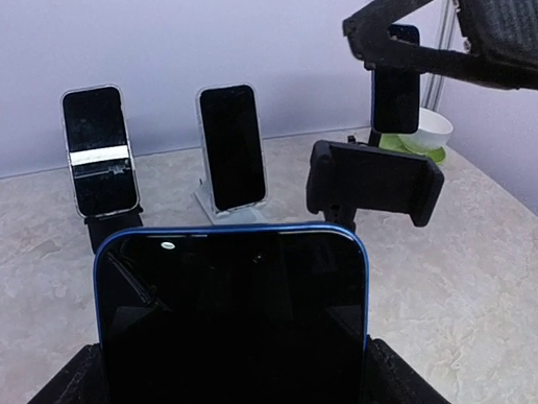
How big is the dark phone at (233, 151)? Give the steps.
Actual size ≈ 14.4 cm
Edge pixels: (225, 88), (240, 206)
Size in the image = √((240 - 225)² + (206 - 88)²) = 119 px
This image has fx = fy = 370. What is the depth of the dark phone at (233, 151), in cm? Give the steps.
Depth = focal length × actual size / size in the image = 370 × 14.4 / 119 = 44.8 cm
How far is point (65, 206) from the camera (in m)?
0.496
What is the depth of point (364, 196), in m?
0.196
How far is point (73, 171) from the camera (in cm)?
39.5
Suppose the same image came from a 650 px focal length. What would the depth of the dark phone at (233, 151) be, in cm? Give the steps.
Depth = focal length × actual size / size in the image = 650 × 14.4 / 119 = 78.7 cm
